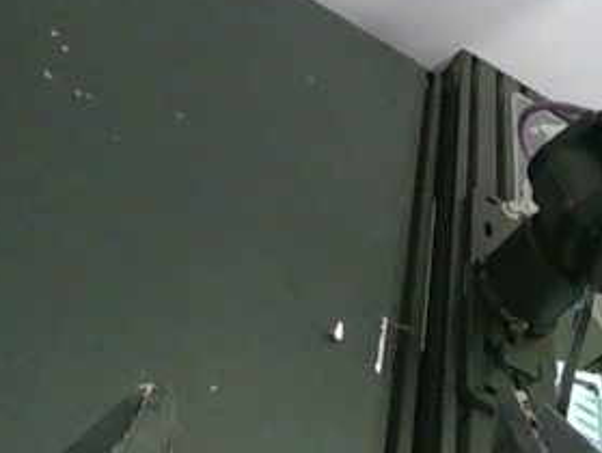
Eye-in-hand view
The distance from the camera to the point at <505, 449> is 3.6 in.
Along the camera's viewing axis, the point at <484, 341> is 21.6 in out.
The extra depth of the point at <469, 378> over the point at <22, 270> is 3.8 in.
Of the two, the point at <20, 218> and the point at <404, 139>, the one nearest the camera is the point at <20, 218>.
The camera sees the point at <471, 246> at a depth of 23.8 in.
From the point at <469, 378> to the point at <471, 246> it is 4.6 in.
